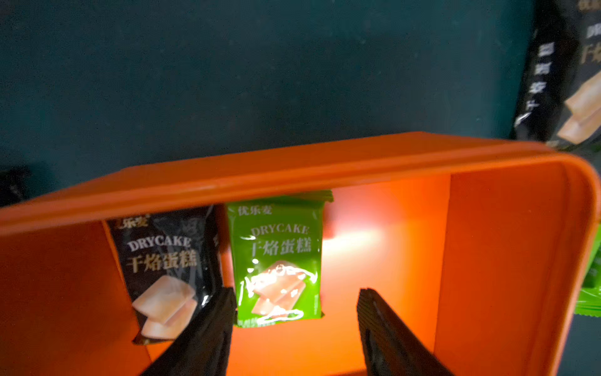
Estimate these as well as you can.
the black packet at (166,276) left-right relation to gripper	left
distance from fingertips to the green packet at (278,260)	2 cm
